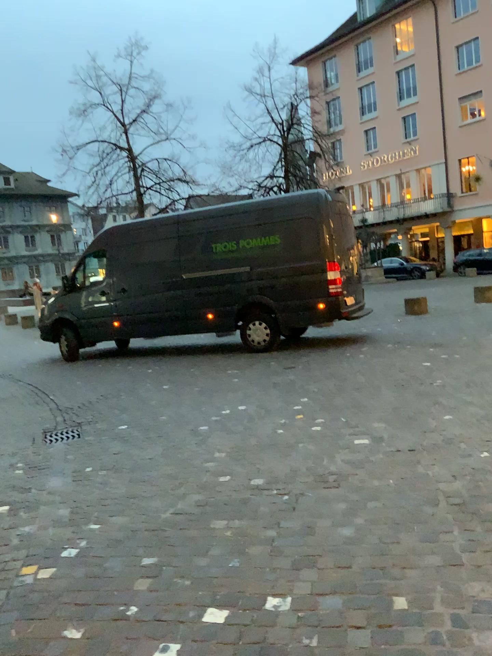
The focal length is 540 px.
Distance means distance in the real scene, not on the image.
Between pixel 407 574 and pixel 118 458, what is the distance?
9.26 feet

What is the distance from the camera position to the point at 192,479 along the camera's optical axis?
3854 mm

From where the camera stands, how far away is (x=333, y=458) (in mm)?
3922

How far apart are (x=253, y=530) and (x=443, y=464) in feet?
4.59

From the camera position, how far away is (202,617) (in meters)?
2.22

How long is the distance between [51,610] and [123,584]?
0.32m

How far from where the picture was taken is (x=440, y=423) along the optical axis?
4.40 m

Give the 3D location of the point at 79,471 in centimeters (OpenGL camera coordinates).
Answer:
(-131, -120, -432)

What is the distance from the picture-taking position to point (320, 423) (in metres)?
4.87

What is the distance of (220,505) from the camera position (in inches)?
131

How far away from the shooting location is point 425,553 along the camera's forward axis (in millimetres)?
2498

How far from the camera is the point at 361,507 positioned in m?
3.06

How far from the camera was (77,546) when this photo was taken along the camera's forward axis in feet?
9.86

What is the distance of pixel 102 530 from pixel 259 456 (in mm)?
1392

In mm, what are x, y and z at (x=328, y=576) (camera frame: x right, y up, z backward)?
(370, -1137, -2416)

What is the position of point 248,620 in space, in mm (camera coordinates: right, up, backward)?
(15, -1195, -2170)
